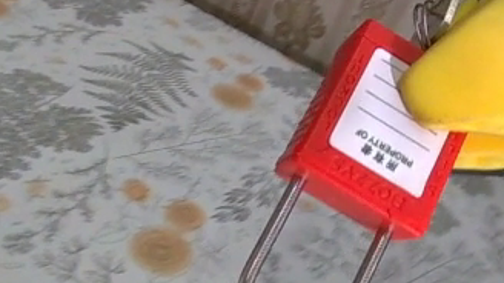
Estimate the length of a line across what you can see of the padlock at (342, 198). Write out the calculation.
Actual span: about 3.9 cm
Edges: (276, 162), (414, 238)
Apparent span = sqrt((414 - 276)^2 + (238 - 162)^2) = 158 px
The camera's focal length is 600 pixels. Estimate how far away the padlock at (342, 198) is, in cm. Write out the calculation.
Depth = focal length * actual span / apparent span = 600 * 3.9 / 158 = 14.8 cm
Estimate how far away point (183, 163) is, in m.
0.46
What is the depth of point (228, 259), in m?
0.40
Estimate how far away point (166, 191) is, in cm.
43.0
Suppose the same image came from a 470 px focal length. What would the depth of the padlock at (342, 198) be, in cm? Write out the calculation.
Depth = focal length * actual span / apparent span = 470 * 3.9 / 158 = 11.6 cm
